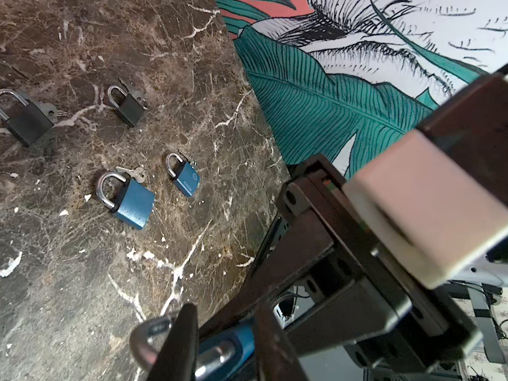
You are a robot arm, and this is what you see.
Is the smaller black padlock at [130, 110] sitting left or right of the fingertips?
Left.

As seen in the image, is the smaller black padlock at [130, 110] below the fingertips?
No.

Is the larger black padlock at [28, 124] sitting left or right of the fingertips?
Left.

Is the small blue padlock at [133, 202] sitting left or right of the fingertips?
Left.

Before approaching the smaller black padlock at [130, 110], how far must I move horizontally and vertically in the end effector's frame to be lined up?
11.0 cm left; 3.5 cm down.

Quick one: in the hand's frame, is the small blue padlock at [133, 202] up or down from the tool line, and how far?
11.3 cm down.

